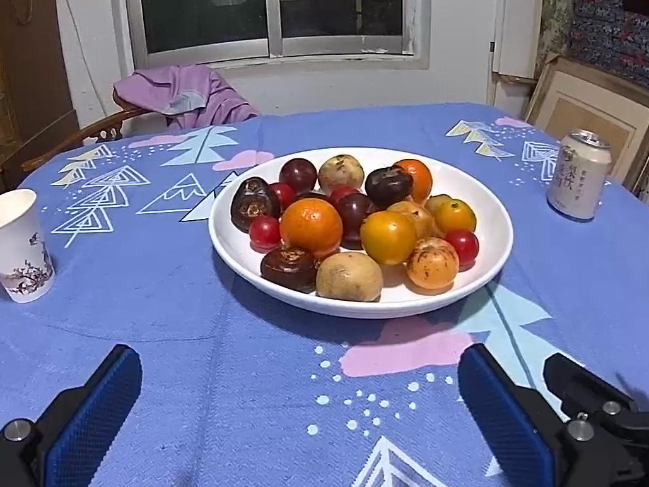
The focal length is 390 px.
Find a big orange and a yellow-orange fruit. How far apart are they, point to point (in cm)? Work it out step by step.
Big orange: pixel (311, 224), depth ≈ 27.9 cm
Yellow-orange fruit: pixel (388, 236), depth ≈ 25.4 cm
Gap across the image ≈ 5.1 cm
Depth gap = 27.9 − 25.4 = 2.5 cm
Distance = √(gap across the image² + depth gap²) = √(5.1² + 2.5²) = 5.7 cm
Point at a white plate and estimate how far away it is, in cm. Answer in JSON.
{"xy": [497, 229], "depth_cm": 29.8}
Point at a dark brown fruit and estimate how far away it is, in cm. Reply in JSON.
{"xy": [289, 267], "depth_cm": 26.2}
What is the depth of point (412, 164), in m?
0.351
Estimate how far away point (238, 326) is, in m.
0.262
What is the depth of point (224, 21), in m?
1.316
